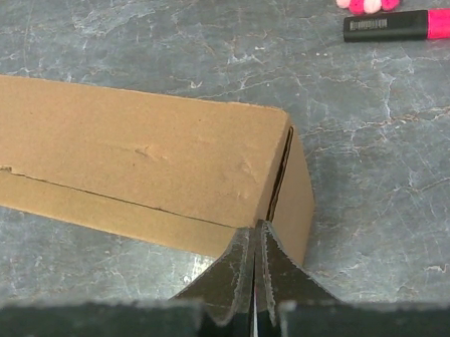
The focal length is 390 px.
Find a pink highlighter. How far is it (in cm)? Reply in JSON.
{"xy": [436, 23], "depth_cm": 33.8}
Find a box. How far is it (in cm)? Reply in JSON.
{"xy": [164, 170], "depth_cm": 16.4}
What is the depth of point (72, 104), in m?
0.19
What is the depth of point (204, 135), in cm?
16.9
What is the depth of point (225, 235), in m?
0.15
